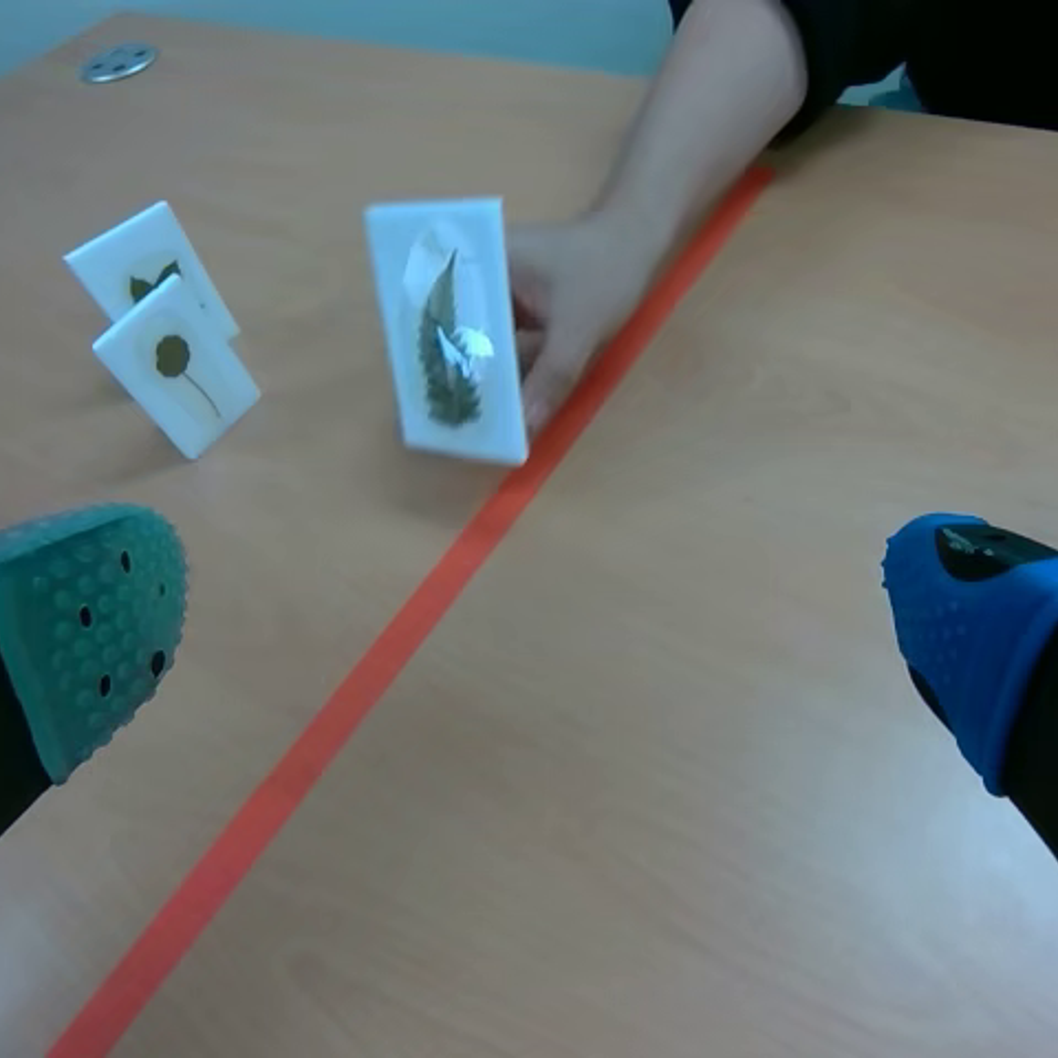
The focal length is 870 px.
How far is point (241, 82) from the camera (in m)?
0.793
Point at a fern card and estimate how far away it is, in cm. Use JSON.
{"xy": [444, 331], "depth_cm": 37.9}
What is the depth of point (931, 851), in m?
0.308
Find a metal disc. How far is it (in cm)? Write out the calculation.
Location: (115, 62)
Endpoints: (81, 75), (154, 51)
Span in the image = √((154 - 81)² + (75 - 51)²) = 77 px
Physical span ≈ 7.5 cm
Distance = focal length · physical span / span in the image = 870 · 7.5 / 77 = 84.7 cm
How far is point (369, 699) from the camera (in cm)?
37.4
